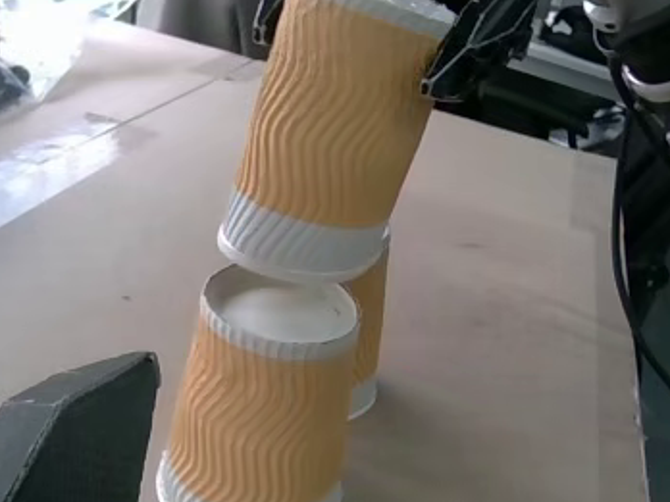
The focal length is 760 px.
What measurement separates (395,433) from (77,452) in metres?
0.266

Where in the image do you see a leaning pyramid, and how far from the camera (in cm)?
(297,272), 23.6 cm

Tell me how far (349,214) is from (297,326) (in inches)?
1.55

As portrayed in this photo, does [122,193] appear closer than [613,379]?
No

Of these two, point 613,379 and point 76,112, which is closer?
point 613,379

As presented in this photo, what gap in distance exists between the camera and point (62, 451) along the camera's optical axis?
71mm

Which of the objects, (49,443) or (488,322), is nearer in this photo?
(49,443)

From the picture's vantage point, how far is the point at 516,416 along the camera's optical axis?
0.353 metres

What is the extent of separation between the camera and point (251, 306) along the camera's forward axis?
0.803 feet

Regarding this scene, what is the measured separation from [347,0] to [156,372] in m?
0.138

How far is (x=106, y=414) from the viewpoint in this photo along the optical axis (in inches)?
3.17

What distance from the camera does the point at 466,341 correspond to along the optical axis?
1.326 ft

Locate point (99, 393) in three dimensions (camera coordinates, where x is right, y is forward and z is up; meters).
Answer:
(-0.024, 0.078, -0.015)

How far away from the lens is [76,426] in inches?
2.89

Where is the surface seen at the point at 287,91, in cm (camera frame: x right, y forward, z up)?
(-1.3, 22.3, 4.5)

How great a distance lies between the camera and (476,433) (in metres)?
0.337

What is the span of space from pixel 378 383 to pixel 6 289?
0.617ft

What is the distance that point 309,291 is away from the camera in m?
0.255
